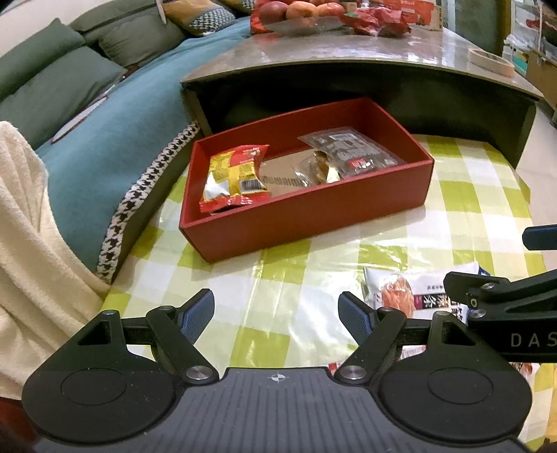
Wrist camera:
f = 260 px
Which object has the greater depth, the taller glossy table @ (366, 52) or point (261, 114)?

Point (261, 114)

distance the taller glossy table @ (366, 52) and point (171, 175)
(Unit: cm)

37.8cm

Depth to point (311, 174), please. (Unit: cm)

33.3cm

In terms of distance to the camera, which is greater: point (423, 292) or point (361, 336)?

Point (423, 292)

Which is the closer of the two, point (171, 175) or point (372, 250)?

Point (372, 250)

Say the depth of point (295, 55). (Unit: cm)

33.8cm

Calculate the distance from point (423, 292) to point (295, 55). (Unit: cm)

37.4cm

